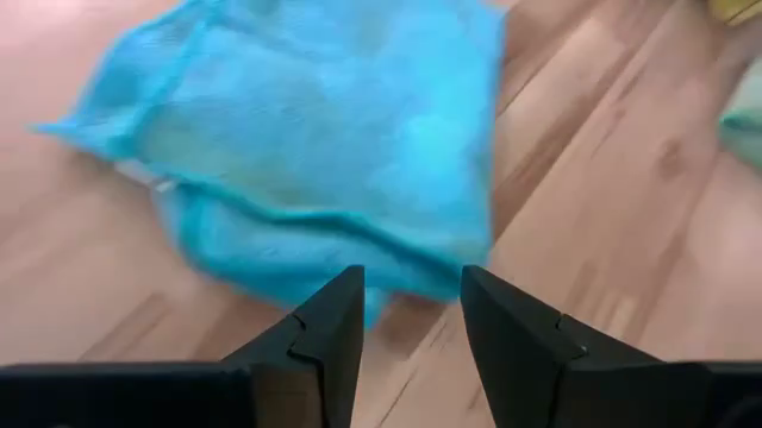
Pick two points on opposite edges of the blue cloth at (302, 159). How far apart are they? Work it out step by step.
True size ~ 18.5 cm
Edges: (107, 159), (491, 159)
Size in pixels = 491 - 107 = 384 px
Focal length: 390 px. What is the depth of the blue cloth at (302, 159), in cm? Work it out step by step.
Distance = focal length * true size / size in pixels = 390 * 18.5 / 384 = 18.8 cm
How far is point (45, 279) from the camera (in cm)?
14.7
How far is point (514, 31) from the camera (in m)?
0.254
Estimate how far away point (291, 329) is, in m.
0.067
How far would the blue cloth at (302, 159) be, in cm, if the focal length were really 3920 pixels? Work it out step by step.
Distance = focal length * true size / size in pixels = 3920 * 18.5 / 384 = 188.9 cm
